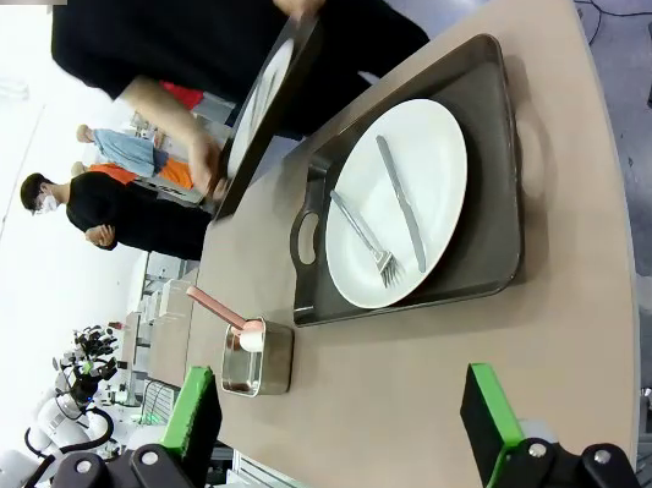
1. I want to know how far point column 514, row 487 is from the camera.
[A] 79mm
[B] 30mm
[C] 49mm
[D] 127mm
A
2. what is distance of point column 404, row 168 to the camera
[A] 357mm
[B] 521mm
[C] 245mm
B
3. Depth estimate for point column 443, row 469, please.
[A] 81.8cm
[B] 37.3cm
B
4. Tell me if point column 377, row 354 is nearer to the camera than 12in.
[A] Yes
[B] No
B
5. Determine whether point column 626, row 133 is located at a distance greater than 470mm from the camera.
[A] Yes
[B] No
A
